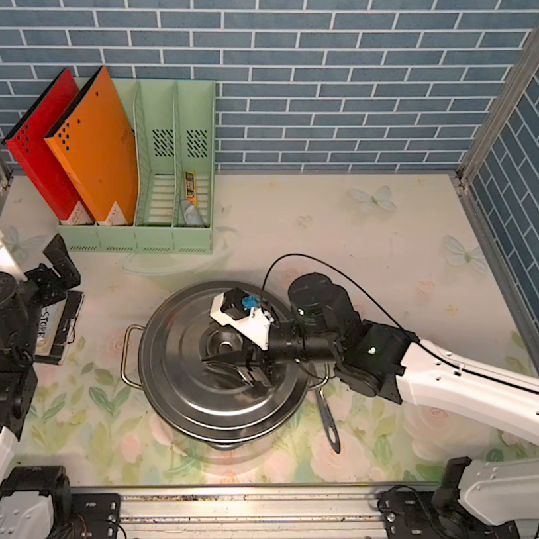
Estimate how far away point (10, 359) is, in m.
0.54
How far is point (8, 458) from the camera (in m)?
0.51
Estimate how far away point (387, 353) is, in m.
0.57
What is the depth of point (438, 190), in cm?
122.8
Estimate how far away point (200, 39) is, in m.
0.99
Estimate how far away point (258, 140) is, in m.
1.19
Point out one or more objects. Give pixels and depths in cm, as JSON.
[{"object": "red folder", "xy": [28, 144], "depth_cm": 88.7}, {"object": "green file organizer rack", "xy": [175, 187], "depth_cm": 116.3}, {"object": "small booklet in rack", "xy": [193, 216], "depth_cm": 111.9}, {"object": "orange folder", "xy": [91, 144], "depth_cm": 91.7}]
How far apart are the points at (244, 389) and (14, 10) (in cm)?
81.0
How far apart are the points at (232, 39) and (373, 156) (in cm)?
48.9
